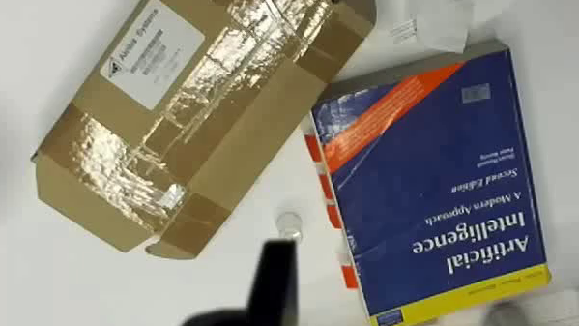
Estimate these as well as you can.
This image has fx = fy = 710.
Prompt: Which is further into the scene, the spot at pixel (308, 292) or the spot at pixel (350, 50)?
Response: spot at pixel (308, 292)

Prompt: Which is further into the scene, the spot at pixel (39, 243) or the spot at pixel (254, 43)?
Response: spot at pixel (39, 243)

Prompt: How far are the spot at pixel (254, 43) and the spot at pixel (350, 50) from each other? (Unit: cm)
Response: 7.9

Prompt: Find the real distance, not the image one, between the spot at pixel (39, 243) and the spot at pixel (196, 208). (Unit: cm)
Response: 16.5

Prompt: I'm wondering how far the spot at pixel (308, 292) is from the spot at pixel (481, 155). (Unit: cm)
Response: 22.2

Prompt: Estimate the camera's range to the spot at pixel (493, 69). (Unit: cm)
Response: 61.5

Prompt: Give me the range from the camera to the spot at pixel (481, 155). (Unit: cm)
Response: 63.2

